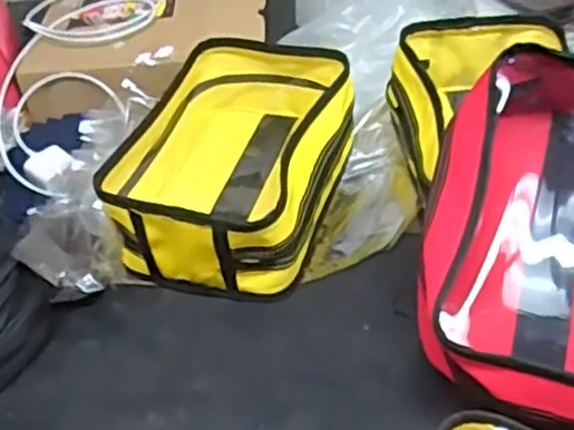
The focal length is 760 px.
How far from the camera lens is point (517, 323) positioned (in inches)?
20.51

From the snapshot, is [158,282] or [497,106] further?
[158,282]

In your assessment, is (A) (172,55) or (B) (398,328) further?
(A) (172,55)

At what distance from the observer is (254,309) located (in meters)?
0.61

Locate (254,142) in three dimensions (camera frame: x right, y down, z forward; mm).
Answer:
(-33, -76, 788)

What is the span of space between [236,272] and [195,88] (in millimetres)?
216

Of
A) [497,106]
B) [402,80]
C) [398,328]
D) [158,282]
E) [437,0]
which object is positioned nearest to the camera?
[497,106]

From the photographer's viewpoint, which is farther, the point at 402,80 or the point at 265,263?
the point at 402,80

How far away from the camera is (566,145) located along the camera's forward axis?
1.724 feet

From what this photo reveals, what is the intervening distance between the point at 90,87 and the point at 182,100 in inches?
5.69

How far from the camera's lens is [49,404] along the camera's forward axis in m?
0.57

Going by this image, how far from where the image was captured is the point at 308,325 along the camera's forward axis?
1.951ft

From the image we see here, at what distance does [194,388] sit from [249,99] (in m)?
0.32

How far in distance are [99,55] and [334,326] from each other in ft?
1.45

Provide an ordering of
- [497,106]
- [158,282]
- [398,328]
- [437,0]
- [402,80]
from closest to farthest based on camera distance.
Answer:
[497,106] < [398,328] < [158,282] < [402,80] < [437,0]

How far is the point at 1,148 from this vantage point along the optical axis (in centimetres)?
77.4

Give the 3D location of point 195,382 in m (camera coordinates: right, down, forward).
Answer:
(-0.068, 0.126, 0.571)

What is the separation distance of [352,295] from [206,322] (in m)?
0.12

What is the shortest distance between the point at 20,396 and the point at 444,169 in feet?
1.18

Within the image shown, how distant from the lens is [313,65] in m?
0.75

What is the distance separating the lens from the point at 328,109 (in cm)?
67.8

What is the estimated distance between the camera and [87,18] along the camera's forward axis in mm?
912

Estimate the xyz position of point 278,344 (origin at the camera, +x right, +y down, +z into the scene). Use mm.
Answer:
(-7, 100, 582)
